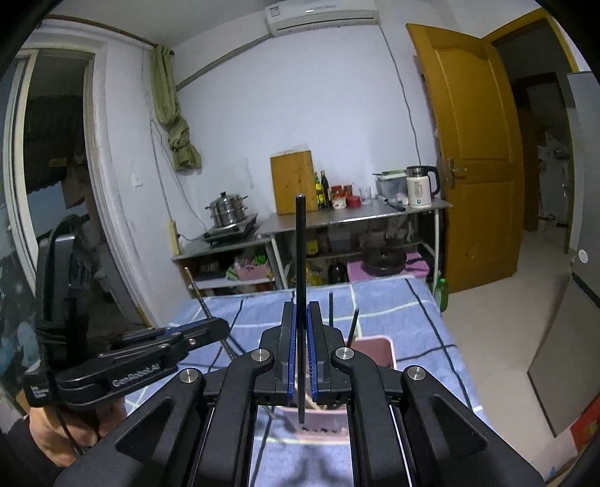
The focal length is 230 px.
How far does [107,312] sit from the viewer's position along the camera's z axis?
213.6cm

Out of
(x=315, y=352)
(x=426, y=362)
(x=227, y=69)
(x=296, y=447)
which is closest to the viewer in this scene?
(x=315, y=352)

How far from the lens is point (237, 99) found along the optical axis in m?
1.441

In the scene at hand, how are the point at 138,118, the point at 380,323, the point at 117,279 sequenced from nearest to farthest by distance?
the point at 380,323 → the point at 138,118 → the point at 117,279

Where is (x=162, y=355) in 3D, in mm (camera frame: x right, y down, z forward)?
(-77, 59, 106)

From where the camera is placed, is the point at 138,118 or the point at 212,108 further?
the point at 212,108

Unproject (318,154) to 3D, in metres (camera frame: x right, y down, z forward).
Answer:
(0.146, -0.696, 1.549)

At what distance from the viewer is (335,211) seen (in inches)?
58.37

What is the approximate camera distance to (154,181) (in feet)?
4.300

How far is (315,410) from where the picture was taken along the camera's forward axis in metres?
0.227

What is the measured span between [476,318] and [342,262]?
42.10 inches

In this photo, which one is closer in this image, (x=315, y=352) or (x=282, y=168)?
(x=315, y=352)

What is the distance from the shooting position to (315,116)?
1.446 m

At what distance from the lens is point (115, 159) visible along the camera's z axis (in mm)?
963

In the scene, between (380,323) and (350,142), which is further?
(350,142)

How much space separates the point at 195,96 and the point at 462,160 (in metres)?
2.015

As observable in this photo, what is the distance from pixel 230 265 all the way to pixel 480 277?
1890mm

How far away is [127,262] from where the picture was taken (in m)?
1.129

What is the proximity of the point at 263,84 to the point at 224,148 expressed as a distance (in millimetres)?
587

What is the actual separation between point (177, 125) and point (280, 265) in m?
1.370

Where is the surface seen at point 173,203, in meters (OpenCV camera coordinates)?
(-0.910, -0.356, 1.494)

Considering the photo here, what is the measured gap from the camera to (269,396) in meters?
0.066

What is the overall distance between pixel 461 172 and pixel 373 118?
0.718 m
